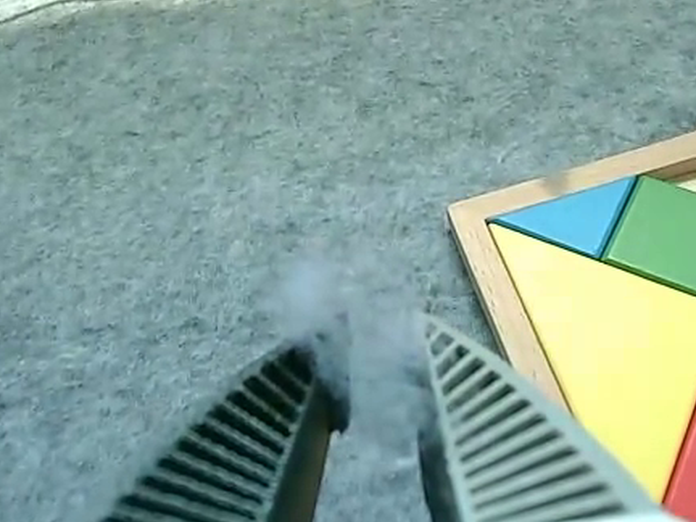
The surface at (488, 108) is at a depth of twenty-five centimetres.
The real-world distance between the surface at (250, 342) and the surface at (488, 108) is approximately twelve centimetres.
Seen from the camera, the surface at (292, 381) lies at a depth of twelve centimetres.
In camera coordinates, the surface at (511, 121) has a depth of twenty-five centimetres.
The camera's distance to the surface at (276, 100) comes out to twenty-seven centimetres.
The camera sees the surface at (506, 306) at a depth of twenty centimetres.
